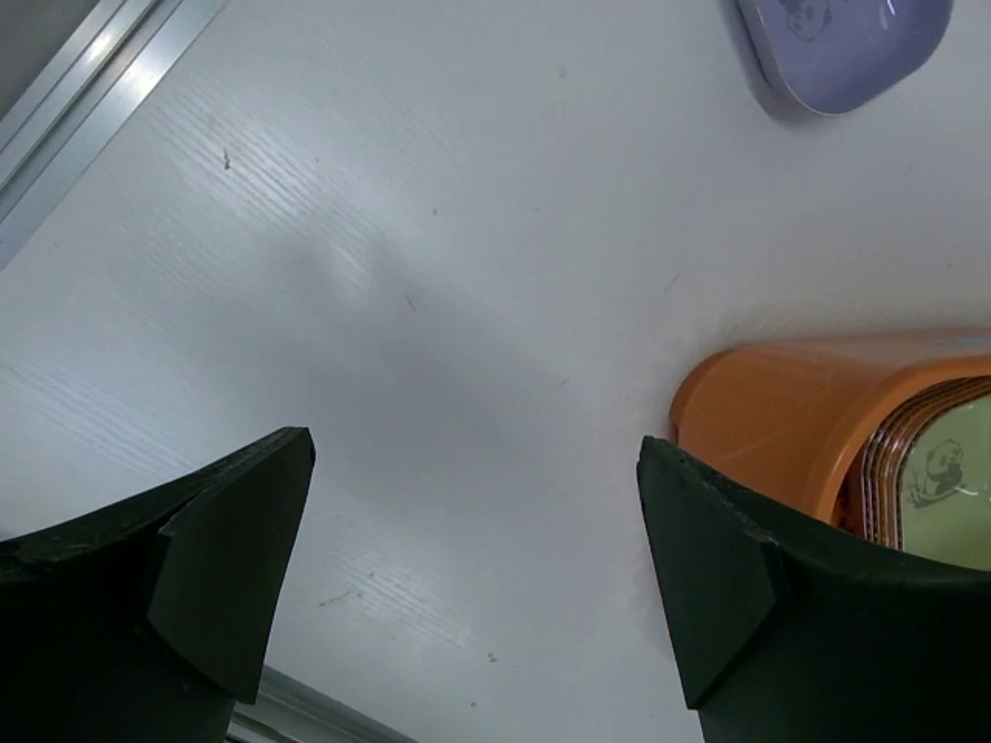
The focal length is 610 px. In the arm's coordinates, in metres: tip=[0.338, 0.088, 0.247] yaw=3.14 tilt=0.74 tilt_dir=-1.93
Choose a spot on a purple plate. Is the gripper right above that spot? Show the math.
Purple plate: at (830, 54)
Spot straight below the gripper: (372, 333)
Error right in the image ≈ 0.309 m
Error up in the image ≈ 0.180 m
Image right, in the arm's axes = (cos(yaw), sin(yaw)) = (cos(3.14), sin(3.14)) = (-1.000, 0.002)
Image up, in the arm's axes = (-sin(yaw), cos(yaw)) = (-0.002, -1.000)
Move = error right × image right + error up × image up = 0.309 × (-1.000, 0.002) + 0.180 × (-0.002, -1.000) = (-0.309, -0.179) m
New position = tip + move = (0.338, 0.088) + (-0.309, -0.179) = (0.029, -0.091) m
Length of the move = √((-0.309)² + (-0.179)²) = 0.357 m
Lined up (within 0.02 m)? 0.357 ≥ 0.02, so no
